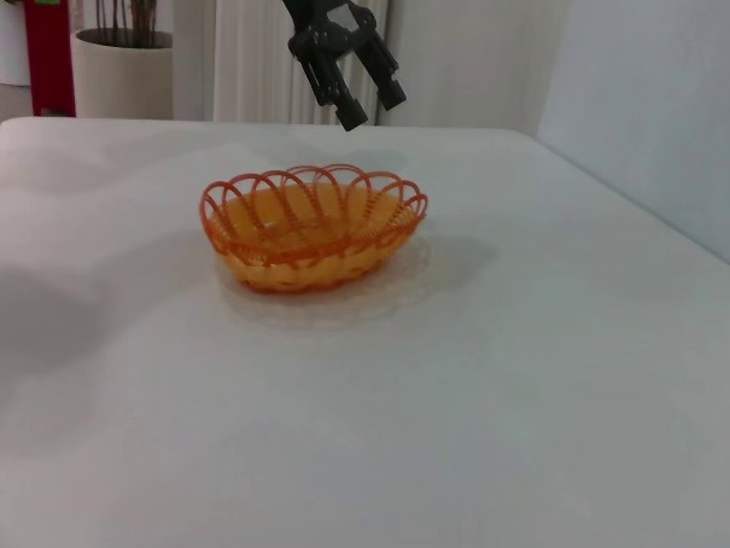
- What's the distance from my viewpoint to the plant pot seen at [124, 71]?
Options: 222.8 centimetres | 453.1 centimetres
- 222.8 centimetres
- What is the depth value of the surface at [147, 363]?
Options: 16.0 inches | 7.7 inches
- 16.0 inches
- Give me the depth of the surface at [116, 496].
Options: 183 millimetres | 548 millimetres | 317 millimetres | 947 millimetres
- 317 millimetres
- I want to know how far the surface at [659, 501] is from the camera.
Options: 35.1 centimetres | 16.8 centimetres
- 35.1 centimetres
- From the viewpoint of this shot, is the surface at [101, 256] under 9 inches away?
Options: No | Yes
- No
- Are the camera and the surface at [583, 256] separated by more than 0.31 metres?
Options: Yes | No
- Yes
